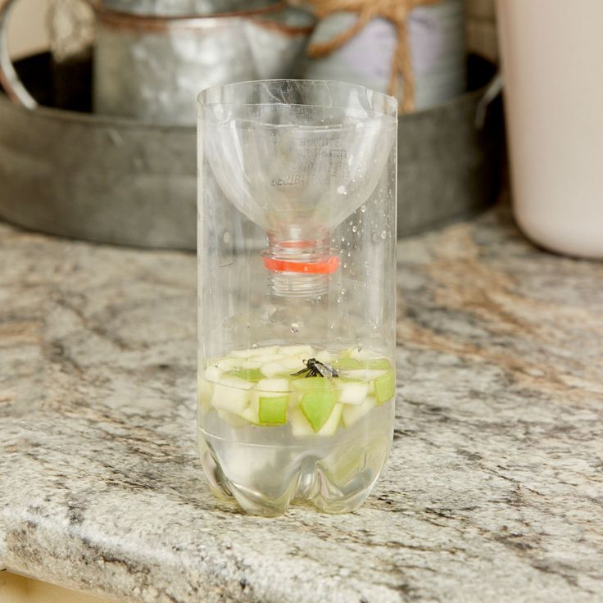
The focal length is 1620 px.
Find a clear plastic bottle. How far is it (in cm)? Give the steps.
Pixel: (296, 290)
Edges: (279, 513), (299, 80)
Apparent size = √((299 - 279)² + (513 - 80)²) = 433 px
True size ≈ 17.5 cm
Distance from the camera = focal length · true size / apparent size = 1620 · 17.5 / 433 = 65.5 cm
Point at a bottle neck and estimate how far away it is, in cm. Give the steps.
Pixel: (300, 263)
Edges: (262, 255), (336, 270)
Apparent size = √((336 - 262)² + (270 - 255)²) = 76 px
True size ≈ 3.0 cm
Distance from the camera = focal length · true size / apparent size = 1620 · 3.0 / 76 = 63.9 cm
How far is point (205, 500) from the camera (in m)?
0.682
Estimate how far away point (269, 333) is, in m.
0.670
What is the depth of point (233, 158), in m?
0.646
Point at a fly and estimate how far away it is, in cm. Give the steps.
Pixel: (317, 369)
Edges: (293, 373), (337, 373)
Apparent size = 337 - 293 = 44 px
True size ≈ 1.8 cm
Distance from the camera = focal length · true size / apparent size = 1620 · 1.8 / 44 = 66.3 cm
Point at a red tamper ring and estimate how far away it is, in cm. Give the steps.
Pixel: (303, 265)
Edges: (264, 265), (338, 266)
Apparent size = √((338 - 264)² + (266 - 265)²) = 74 px
True size ≈ 3.0 cm
Distance from the camera = focal length · true size / apparent size = 1620 · 3.0 / 74 = 65.7 cm
